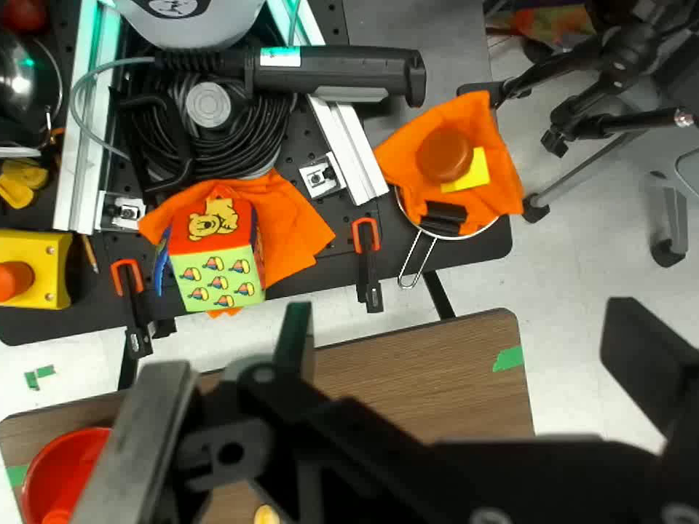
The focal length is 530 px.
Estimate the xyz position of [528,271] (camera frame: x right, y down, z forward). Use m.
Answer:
(0.461, 0.023, 1.363)

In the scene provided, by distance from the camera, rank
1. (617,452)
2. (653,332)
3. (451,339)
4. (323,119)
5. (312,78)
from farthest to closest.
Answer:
(451,339) → (323,119) → (312,78) → (653,332) → (617,452)

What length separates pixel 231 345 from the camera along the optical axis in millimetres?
1330

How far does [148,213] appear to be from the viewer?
0.566 metres

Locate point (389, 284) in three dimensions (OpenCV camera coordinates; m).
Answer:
(0.100, 0.057, 1.333)

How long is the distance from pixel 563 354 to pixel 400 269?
3.134 ft

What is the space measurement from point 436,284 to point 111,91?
77.5cm

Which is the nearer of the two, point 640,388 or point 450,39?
point 640,388

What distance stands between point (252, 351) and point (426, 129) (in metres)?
0.896

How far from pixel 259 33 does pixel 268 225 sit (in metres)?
0.202

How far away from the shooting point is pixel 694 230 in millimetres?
1373

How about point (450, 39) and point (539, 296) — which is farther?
point (539, 296)

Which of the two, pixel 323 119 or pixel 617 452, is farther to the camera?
pixel 323 119

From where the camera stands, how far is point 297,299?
1315mm

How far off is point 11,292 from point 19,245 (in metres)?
0.060

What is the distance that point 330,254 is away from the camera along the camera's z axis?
62.1cm

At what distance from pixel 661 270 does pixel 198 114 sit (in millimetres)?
1297

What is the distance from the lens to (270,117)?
0.564 m

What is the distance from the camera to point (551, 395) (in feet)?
4.620

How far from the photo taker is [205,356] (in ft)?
4.362

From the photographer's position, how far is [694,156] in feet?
2.712

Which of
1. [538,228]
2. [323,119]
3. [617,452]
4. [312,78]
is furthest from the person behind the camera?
[538,228]

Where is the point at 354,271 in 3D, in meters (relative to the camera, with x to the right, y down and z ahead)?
(0.006, 0.011, 0.631)
